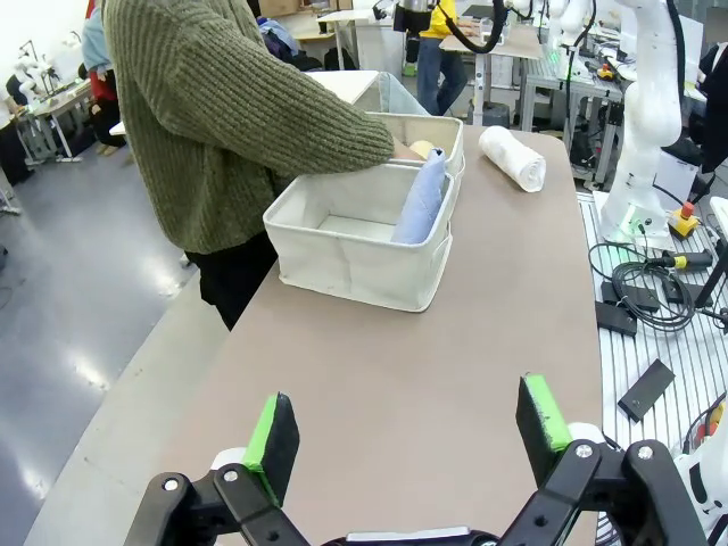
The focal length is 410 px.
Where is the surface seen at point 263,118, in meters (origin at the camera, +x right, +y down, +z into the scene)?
(-0.151, -0.242, 0.585)

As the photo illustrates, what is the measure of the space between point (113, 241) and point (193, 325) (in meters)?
1.179

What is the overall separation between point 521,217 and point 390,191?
11.31 inches

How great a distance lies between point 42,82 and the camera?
10.755 feet

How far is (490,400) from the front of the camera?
0.541 m

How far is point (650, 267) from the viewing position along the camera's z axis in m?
0.861

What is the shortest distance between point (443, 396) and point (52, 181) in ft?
14.869

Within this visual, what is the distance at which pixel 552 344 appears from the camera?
59.7 centimetres

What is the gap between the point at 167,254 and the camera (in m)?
2.273

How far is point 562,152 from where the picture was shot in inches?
40.24

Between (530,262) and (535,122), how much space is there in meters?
2.876

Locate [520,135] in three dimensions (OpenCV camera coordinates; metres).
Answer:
(0.458, -0.414, 1.094)

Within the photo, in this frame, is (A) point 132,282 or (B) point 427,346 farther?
(A) point 132,282

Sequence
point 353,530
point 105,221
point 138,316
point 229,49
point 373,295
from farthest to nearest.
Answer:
1. point 105,221
2. point 138,316
3. point 373,295
4. point 229,49
5. point 353,530

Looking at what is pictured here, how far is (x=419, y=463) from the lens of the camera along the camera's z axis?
48.9cm

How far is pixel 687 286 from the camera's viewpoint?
0.798m

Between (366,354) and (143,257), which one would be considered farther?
(143,257)

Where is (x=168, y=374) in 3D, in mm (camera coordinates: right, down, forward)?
(-845, 421, 1635)

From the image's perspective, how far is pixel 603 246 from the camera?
0.955 metres

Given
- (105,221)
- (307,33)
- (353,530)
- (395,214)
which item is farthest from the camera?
(307,33)

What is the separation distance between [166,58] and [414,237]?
48.6cm

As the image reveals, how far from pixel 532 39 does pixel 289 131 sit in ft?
8.780
